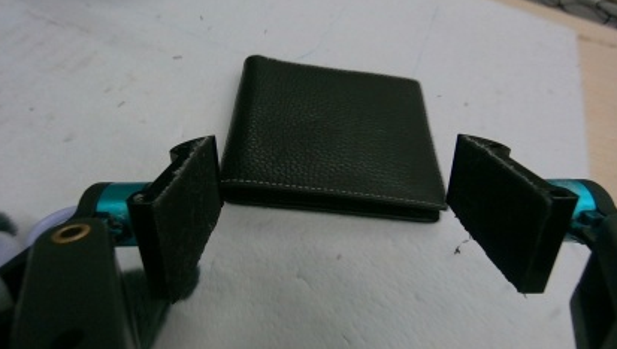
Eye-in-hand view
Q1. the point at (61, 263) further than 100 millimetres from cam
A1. no

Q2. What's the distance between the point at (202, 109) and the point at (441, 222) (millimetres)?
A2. 144 millimetres

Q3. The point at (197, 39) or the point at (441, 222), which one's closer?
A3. the point at (441, 222)

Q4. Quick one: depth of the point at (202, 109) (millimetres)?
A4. 186 millimetres

